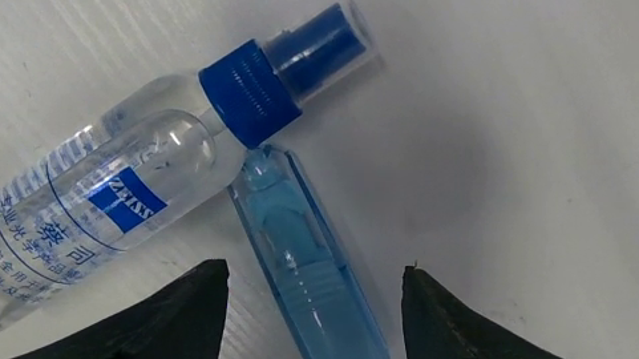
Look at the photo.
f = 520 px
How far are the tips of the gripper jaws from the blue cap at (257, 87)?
55 millimeters.
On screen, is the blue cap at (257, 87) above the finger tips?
Yes.
